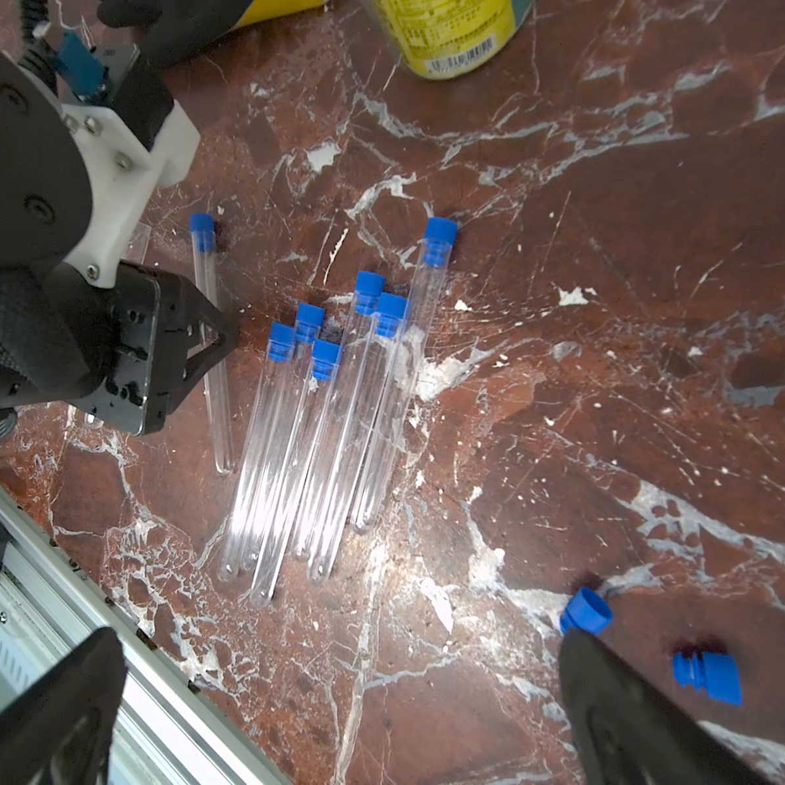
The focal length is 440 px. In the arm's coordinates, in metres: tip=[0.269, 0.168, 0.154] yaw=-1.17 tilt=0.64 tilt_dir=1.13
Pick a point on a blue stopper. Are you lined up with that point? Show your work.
Blue stopper: pixel (707, 672)
Where the gripper would land if lowered vertically: (466, 501)
Gap right in the picture ≈ 0.096 m
Gap up in the picture ≈ -0.050 m
Picture right, in the arm's axes = (cos(yaw), sin(yaw)) = (cos(-1.17), sin(-1.17)) = (0.390, -0.921)
Picture up, in the arm's axes = (-sin(yaw), cos(yaw)) = (0.921, 0.390)
Move = gap right × picture right + gap up × picture up = 0.096 × (0.390, -0.921) + (-0.050) × (0.921, 0.390) = (-0.009, -0.108) m
Goal = tip + move = (0.269, 0.168) + (-0.009, -0.108) = (0.260, 0.060) m
Distance to move = √((-0.009)² + (-0.108)²) = 0.108 m
Lined up (within 0.02 m)? 0.108 ≥ 0.02, so no
